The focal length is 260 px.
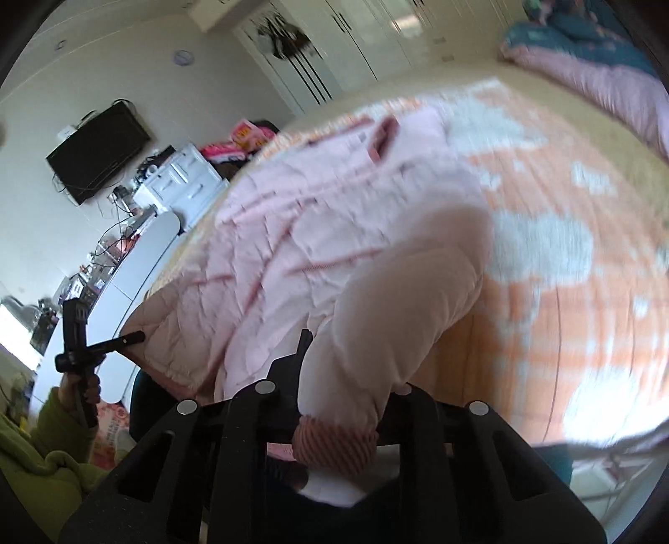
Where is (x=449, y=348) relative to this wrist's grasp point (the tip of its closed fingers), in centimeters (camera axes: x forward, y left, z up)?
(3.4, -8.1, -1.5)

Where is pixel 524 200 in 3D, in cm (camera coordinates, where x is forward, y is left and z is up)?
(21.8, -21.4, 8.2)

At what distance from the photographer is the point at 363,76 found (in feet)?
6.870

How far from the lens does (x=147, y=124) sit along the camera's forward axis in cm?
146.0

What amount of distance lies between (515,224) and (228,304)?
0.365 m

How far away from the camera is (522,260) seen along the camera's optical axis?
18.0 centimetres

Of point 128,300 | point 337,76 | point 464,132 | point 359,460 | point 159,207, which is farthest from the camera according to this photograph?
point 337,76

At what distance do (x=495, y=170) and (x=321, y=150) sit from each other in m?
0.320

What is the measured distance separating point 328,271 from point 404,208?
0.110m

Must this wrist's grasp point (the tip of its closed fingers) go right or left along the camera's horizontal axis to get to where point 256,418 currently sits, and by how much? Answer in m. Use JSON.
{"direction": "left", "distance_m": 0.023}

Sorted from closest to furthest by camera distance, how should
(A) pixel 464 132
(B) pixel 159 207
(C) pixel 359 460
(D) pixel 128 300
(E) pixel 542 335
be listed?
(C) pixel 359 460, (E) pixel 542 335, (A) pixel 464 132, (D) pixel 128 300, (B) pixel 159 207

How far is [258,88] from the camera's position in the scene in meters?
2.608

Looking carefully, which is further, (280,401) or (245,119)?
(245,119)

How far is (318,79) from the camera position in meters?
2.618

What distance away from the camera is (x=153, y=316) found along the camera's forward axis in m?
0.359

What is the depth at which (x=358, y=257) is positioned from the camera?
26.1cm

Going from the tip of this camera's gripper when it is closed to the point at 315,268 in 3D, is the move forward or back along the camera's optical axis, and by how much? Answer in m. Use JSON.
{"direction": "forward", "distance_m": 0.153}

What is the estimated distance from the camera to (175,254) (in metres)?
0.825

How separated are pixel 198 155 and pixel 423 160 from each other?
187.1 cm

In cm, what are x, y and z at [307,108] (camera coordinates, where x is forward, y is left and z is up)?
(306.3, 35.7, 234.7)

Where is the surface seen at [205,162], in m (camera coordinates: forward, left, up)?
(1.653, 0.973, 0.859)

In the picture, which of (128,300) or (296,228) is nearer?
(296,228)

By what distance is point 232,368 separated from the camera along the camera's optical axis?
0.259 metres

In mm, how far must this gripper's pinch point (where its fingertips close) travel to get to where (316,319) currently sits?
102

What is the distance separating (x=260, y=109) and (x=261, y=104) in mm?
100

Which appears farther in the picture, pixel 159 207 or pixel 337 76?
pixel 337 76

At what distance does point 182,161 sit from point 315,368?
196.1 cm
